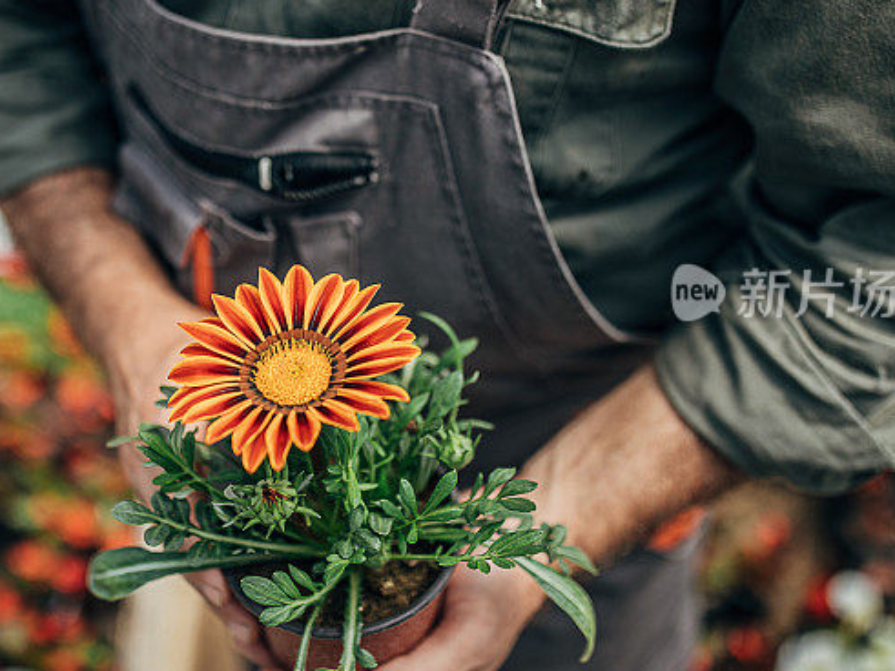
Looking through the camera, the potted flower at <330, 493> is about 22.6 inches away.
Along the camera's viewing axis, the plastic flower pot is 24.1 inches out.
Between the point at <680, 396> and the point at <75, 219>, the greater distance from the camera belongs to the point at <75, 219>.
Looking through the camera, the point at <686, 112> is about 28.6 inches away.
In this image, the depth of the point at <308, 61> is roughly 27.4 inches.
